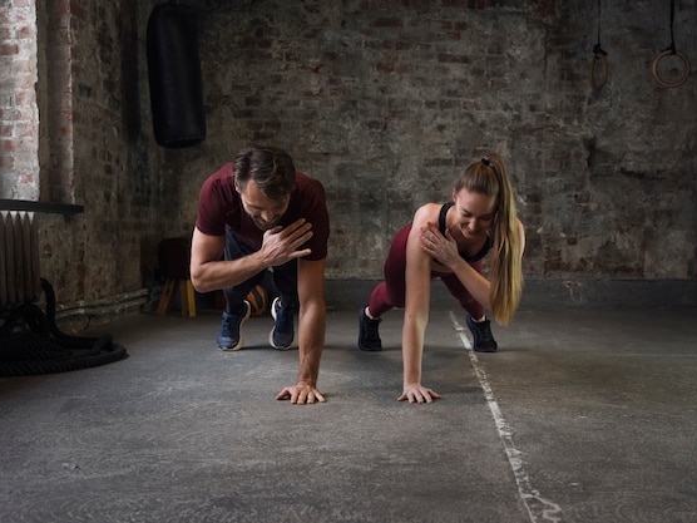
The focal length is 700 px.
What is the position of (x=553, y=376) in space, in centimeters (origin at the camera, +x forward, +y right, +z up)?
(336, 98, -55)

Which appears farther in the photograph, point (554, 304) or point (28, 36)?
point (554, 304)

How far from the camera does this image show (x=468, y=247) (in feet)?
11.0

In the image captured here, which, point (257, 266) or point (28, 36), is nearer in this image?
point (257, 266)

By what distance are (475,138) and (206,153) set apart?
2534 mm

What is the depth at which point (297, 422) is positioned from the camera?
250 cm

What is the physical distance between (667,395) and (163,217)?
4.78 meters

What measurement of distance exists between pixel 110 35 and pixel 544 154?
3.95 m

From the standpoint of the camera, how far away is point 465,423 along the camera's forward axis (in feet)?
8.20

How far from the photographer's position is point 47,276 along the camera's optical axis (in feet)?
14.8

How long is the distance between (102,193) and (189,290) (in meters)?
1.13

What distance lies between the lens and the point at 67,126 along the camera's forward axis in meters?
4.73

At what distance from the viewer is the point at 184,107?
18.9 ft

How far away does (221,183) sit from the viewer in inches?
113

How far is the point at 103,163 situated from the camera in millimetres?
5274

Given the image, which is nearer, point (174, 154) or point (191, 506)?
point (191, 506)

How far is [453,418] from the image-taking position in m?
2.57

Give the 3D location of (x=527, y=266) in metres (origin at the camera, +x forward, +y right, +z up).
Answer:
(6.61, 1.68, -0.05)

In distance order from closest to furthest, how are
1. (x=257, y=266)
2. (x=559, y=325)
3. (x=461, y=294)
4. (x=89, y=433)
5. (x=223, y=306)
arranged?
(x=89, y=433) < (x=257, y=266) < (x=461, y=294) < (x=559, y=325) < (x=223, y=306)

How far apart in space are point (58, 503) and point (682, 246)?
623 centimetres

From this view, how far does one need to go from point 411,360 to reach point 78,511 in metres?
1.51

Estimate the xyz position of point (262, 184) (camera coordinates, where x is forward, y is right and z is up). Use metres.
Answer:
(2.47, -0.30, 0.27)

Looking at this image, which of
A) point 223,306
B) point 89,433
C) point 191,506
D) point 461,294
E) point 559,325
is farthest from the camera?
point 223,306
